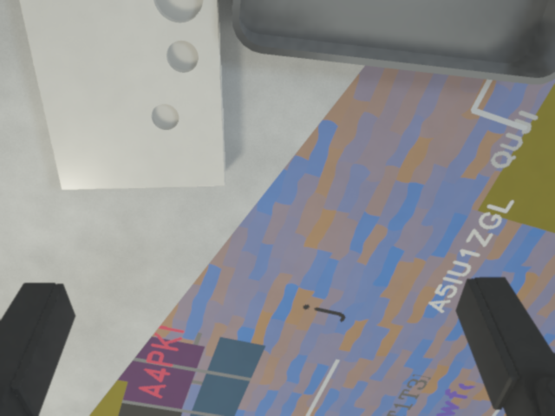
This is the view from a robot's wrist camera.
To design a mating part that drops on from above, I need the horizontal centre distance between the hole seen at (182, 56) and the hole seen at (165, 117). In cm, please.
About 3.3 centimetres
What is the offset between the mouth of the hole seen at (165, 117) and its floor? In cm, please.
About 0.4 centimetres
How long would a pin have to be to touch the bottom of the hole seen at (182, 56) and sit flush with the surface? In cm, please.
About 0.5 centimetres
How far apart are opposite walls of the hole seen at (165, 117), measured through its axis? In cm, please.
About 1.4 centimetres
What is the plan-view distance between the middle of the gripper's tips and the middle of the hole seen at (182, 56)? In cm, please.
About 4.0 centimetres
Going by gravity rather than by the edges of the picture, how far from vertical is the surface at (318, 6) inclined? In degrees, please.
About 90 degrees
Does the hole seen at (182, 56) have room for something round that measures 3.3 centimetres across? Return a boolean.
False
